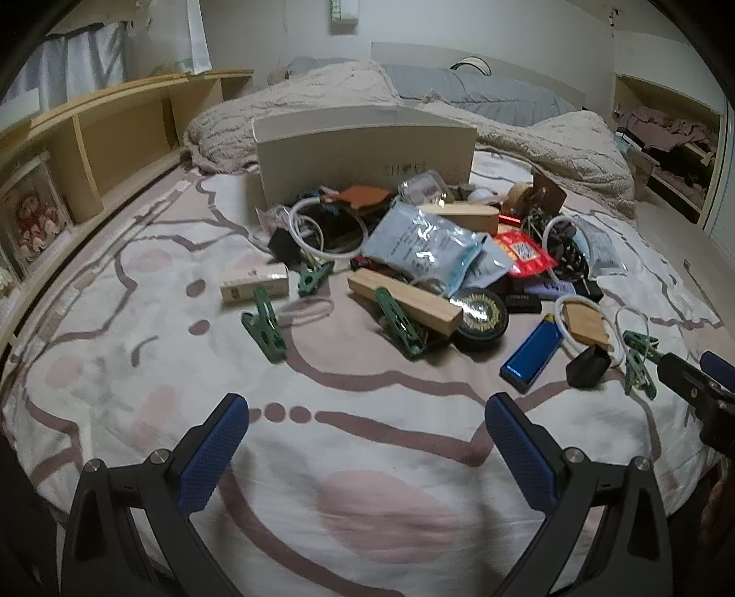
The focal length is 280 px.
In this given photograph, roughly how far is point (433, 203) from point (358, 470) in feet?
0.94

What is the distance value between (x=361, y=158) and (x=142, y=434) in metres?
0.34

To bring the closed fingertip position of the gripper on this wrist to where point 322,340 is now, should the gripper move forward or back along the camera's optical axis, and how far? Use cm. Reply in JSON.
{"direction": "forward", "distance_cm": 6.1}

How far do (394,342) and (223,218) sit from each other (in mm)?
281

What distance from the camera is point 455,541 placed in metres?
0.09

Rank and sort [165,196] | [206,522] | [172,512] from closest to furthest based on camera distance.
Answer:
[172,512] < [206,522] < [165,196]

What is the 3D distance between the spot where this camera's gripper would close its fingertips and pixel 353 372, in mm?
42

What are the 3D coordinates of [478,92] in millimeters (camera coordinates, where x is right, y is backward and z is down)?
(410, -715, -797)

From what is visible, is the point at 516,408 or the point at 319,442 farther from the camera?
the point at 319,442

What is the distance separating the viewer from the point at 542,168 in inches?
19.06

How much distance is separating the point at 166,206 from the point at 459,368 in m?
0.46

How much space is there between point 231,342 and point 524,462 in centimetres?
18.7

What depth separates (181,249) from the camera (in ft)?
0.88

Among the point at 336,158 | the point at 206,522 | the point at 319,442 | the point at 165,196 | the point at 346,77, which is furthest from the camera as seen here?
the point at 346,77

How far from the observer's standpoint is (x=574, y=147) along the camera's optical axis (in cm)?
45.6

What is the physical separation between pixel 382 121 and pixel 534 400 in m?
0.58

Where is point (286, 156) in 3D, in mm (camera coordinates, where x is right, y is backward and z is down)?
(-87, -271, -176)

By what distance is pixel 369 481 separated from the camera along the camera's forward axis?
0.12m

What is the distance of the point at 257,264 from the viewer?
0.828 ft

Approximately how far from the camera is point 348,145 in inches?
11.26

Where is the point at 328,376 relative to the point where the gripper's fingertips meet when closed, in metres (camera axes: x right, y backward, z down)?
(-0.022, -0.038, 0.003)

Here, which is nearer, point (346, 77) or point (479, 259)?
point (479, 259)

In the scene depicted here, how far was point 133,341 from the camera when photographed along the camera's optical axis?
0.17m

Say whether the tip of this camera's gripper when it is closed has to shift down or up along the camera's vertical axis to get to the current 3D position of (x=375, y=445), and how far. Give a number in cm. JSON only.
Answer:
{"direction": "down", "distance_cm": 3.2}

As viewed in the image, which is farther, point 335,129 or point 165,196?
point 165,196

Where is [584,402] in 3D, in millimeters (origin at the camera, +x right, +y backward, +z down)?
(149, -142, 59)

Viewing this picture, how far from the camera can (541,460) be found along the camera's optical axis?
63 mm
